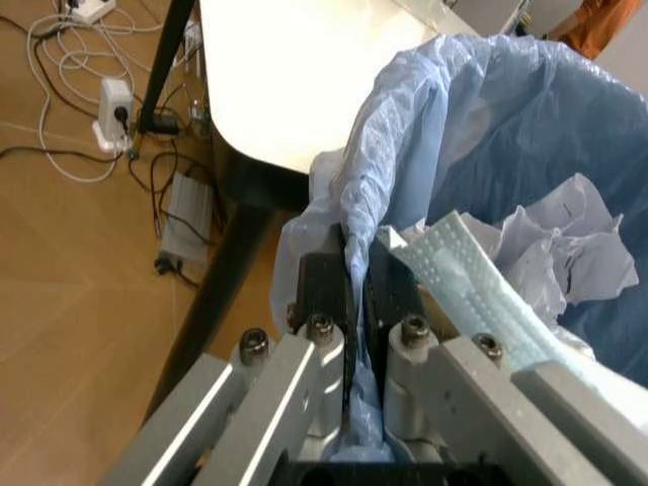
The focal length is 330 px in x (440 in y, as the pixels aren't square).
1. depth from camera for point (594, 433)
6.3 cm
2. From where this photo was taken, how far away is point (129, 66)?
117.9 cm
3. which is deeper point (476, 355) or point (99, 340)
Point (99, 340)
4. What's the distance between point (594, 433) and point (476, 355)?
2.3 cm
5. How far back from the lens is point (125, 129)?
98.6 cm
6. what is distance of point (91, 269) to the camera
81.9 cm
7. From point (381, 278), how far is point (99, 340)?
86.2 cm
